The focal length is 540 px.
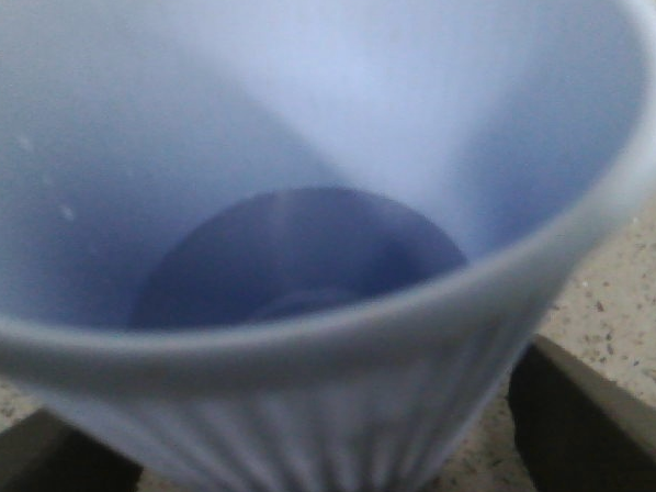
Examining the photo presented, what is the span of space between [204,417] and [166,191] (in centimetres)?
6.6

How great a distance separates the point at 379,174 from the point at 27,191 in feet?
0.216

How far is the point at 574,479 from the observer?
0.306 ft

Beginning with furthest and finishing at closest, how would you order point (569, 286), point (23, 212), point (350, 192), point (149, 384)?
point (569, 286), point (350, 192), point (23, 212), point (149, 384)

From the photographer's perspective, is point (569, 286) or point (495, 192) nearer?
point (495, 192)

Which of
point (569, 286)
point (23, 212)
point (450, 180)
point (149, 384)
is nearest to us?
point (149, 384)

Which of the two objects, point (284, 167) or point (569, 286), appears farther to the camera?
point (569, 286)

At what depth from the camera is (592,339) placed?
0.491 feet

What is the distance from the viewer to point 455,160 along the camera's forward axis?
0.332ft

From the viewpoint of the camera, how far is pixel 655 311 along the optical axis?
0.507 feet

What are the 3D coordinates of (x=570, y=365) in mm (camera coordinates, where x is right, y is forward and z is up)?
(44, 99, -22)

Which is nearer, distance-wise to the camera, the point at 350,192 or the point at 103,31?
the point at 103,31

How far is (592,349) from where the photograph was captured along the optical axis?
0.148 meters

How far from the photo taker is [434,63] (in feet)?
0.297

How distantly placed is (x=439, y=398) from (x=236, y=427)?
2.2 cm

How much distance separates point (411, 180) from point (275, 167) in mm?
30

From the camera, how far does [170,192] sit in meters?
0.110

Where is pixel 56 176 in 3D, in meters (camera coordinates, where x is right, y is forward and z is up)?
(-0.042, 0.085, 0.011)

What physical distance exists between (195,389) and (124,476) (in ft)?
0.219

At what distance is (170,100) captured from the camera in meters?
0.097

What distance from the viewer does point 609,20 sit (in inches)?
2.34

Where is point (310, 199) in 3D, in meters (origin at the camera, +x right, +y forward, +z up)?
(-0.004, 0.136, 0.012)

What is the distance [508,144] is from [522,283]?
0.050 metres
